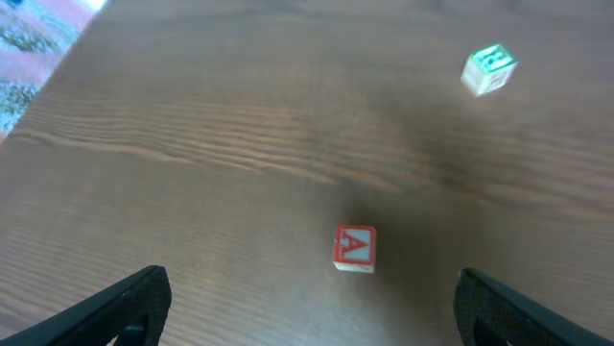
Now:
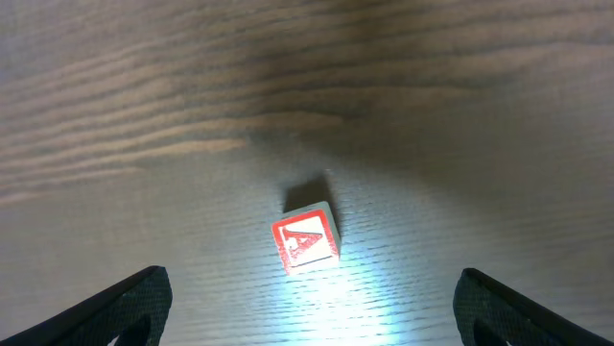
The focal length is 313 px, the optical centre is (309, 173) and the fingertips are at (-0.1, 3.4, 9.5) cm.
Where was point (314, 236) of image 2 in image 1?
[361, 243]
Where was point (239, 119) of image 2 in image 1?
[339, 168]
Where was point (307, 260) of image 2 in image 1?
[350, 258]
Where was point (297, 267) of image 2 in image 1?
[342, 260]
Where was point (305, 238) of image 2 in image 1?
[355, 242]
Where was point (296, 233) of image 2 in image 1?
[351, 236]
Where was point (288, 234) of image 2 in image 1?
[345, 235]
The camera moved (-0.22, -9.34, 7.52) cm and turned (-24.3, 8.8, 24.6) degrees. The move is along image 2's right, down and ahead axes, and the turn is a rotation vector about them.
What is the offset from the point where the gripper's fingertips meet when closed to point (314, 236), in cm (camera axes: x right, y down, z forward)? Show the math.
In image 1: (361, 243)
Lens distortion: small
Without the rotation = (361, 243) rotated by (24.3, -8.8, -24.6) degrees = (309, 94)
Shift in y = 94 − 236 = -142 px
Pixels from centre = 94 − 173 = -79 px
Depth = (focal length × move down − pixels from centre × move ahead) / shift = (313 × (-9.34) − (-79) × 7.52) / (-142) = (-2923.42 − (-594.08)) / (-142) = -2329.34 / (-142) = 16.4 cm
Right of the camera = (x − centre x) × depth / focal length = (314 − 309) × 16.4 / 313 = 0.3 cm
Down from the camera = (y − centre y) × depth / focal length = (236 − 173) × 16.4 / 313 = 3.3 cm
Offset = (right, down, depth) − fingertips = (0.3, 3.3, 16.4) − (-0.1, 3.4, 9.5) = (0.4, -0.1, 6.9) cm
Between the fingers? no
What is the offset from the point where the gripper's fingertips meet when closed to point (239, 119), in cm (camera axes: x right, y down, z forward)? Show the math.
In image 1: (339, 168)
Lens distortion: small
Without the rotation = (339, 168) rotated by (24.3, -8.8, -24.6) degrees = (256, 27)
Shift in y = 27 − 119 = -92 px
Pixels from centre = 27 − 173 = -146 px
Depth = (focal length × move down − pixels from centre × move ahead) / shift = (313 × (-9.34) − (-146) × 7.52) / (-92) = (-2923.42 − (-1097.92)) / (-92) = -1825.5 / (-92) = 19.8 cm
Right of the camera = (x − centre x) × depth / focal length = (239 − 309) × 19.8 / 313 = -4.4 cm
Down from the camera = (y − centre y) × depth / focal length = (119 − 173) × 19.8 / 313 = -3.4 cm
Offset = (right, down, depth) − fingertips = (-4.4, -3.4, 19.8) − (-0.1, 3.4, 9.5) = (-4.3, -6.8, 10.3) cm
Between the fingers? no
